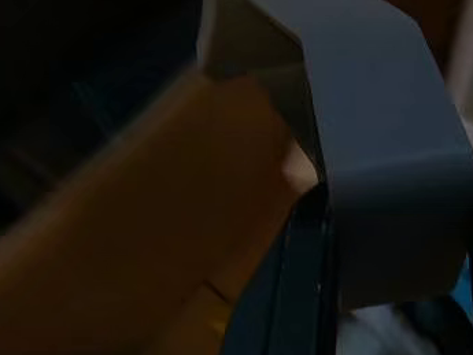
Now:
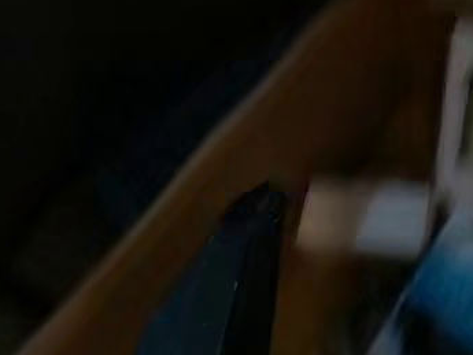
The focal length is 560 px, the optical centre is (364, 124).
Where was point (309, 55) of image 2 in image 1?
out of view
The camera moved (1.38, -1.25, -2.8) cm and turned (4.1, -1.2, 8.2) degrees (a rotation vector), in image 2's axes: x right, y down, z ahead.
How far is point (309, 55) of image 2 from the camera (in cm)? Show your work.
In image 1: out of view, so can't triangulate
Depth by eye ≈ 35.9 cm
